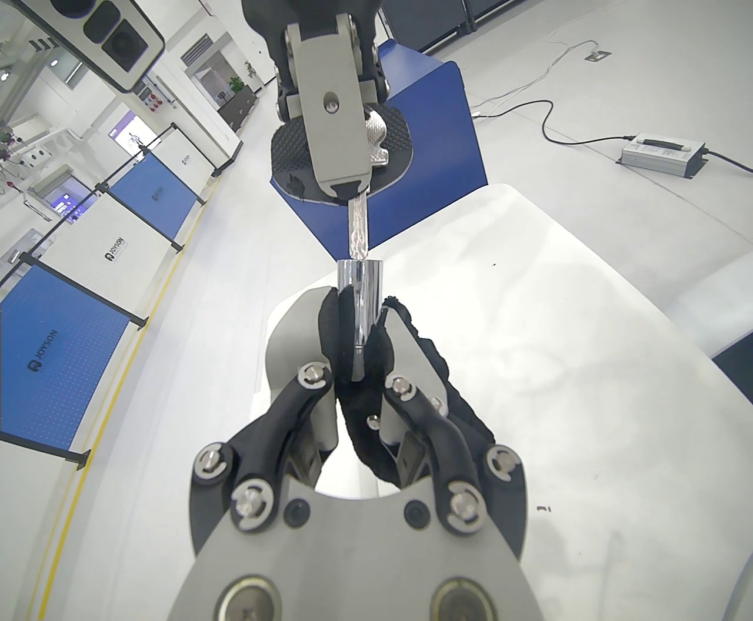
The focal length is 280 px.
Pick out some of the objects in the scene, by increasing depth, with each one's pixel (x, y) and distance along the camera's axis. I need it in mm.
1. blue barrier panel: [447, 165]; 585 mm
2. white barrier panel: [109, 251]; 3024 mm
3. blue barrier panel: [150, 188]; 3939 mm
4. white barrier panel: [175, 150]; 4743 mm
5. dark cabinet: [236, 109]; 6129 mm

